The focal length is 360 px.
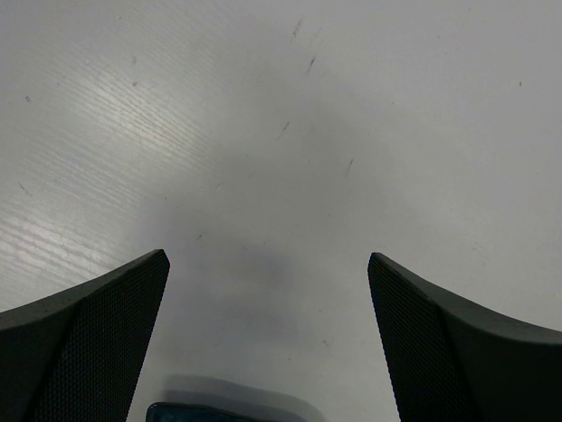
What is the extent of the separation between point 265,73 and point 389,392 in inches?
11.90

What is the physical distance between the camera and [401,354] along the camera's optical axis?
0.354ft

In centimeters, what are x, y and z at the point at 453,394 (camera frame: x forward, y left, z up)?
(7.5, -3.7, -4.0)

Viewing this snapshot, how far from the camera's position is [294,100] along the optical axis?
0.905 ft

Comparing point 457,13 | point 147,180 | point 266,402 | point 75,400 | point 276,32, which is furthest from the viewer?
point 457,13

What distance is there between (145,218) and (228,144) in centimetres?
8.0

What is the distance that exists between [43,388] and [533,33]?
0.454 m

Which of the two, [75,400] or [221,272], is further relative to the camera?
[221,272]

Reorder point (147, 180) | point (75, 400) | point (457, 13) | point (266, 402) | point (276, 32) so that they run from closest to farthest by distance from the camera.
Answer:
point (75, 400)
point (147, 180)
point (276, 32)
point (266, 402)
point (457, 13)

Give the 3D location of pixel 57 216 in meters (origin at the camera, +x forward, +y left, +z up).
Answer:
(0.231, 0.147, -0.004)

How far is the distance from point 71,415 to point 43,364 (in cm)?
1.9

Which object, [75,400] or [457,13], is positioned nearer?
[75,400]

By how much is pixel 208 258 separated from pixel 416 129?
0.210 m

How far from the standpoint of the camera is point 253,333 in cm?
28.2

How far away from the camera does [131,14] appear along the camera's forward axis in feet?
0.773

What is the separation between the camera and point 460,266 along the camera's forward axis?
13.42 inches

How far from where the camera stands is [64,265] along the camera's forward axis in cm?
23.5

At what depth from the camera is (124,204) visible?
24.3 centimetres

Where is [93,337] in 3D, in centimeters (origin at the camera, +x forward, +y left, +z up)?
(9.2, 4.9, -3.3)

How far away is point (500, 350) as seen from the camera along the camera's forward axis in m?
0.060

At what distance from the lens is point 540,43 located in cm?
34.9

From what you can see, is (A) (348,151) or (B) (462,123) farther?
(B) (462,123)

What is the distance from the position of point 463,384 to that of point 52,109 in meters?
0.261
